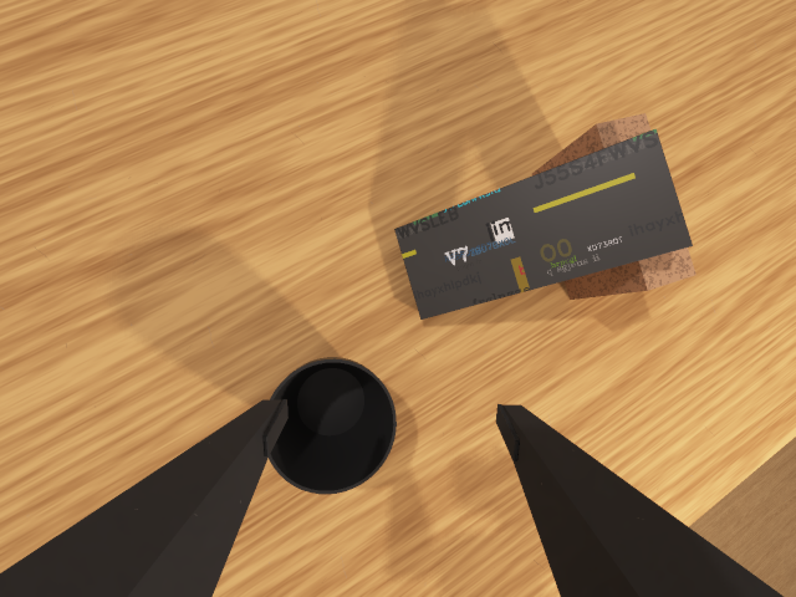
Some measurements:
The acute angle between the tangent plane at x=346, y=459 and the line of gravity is 8 degrees.
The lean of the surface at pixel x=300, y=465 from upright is 4 degrees.
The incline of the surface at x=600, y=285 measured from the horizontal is 90 degrees.
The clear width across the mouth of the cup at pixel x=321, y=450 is 7 cm.
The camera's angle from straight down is 11 degrees.
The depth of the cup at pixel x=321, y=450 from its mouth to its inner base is 7 cm.
